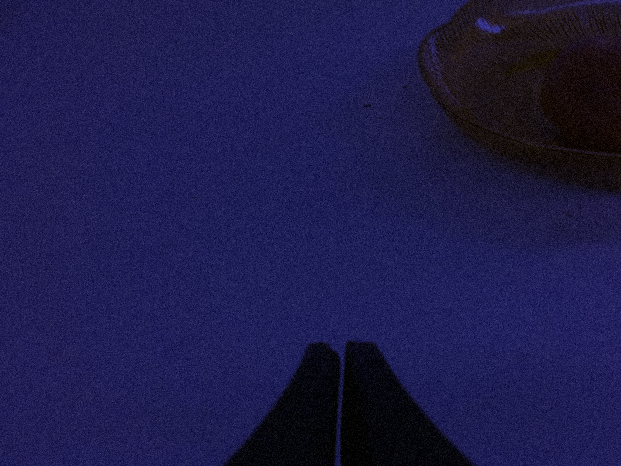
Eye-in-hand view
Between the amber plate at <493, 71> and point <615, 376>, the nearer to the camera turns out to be point <615, 376>.
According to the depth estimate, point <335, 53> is 50.4 cm from the camera.
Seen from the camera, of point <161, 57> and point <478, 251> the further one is point <161, 57>.
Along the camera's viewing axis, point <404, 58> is 48.1 cm out.
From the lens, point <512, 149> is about 32.2 cm away.
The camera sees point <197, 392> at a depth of 26.0 cm.
